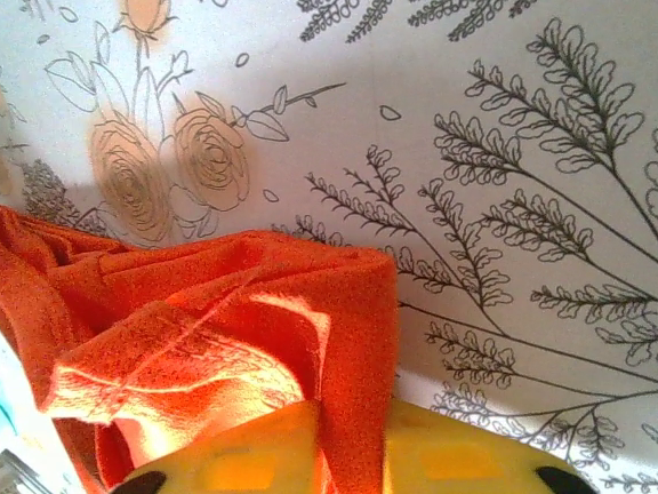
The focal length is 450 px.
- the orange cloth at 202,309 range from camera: 101mm
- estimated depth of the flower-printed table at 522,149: 69mm
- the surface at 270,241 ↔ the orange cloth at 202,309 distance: 21mm
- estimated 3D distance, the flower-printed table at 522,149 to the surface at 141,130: 101mm
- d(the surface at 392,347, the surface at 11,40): 155mm
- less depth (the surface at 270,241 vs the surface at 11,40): the surface at 270,241
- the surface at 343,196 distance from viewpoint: 93mm
